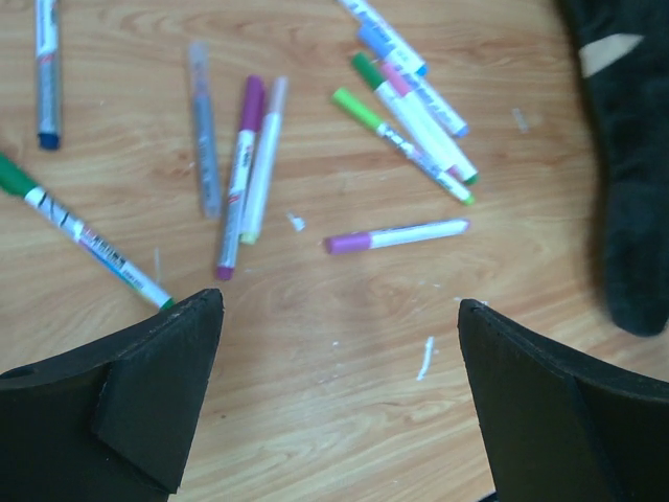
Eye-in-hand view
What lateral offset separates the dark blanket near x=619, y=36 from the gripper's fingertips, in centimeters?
Roughly 25.9 centimeters to the right for the dark blanket near x=619, y=36.
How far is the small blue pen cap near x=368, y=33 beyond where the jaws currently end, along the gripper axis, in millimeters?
Approx. 267 millimeters.
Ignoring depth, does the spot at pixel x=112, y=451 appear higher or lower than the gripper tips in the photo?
The spot at pixel x=112, y=451 is lower in the photo.
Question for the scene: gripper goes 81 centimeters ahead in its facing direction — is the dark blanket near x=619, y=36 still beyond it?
no
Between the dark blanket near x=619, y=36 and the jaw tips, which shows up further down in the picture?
In the picture, the jaw tips appear further down.
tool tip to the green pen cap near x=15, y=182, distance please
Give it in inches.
approx 7.7 inches
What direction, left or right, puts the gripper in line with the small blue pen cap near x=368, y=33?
I'm going with right.
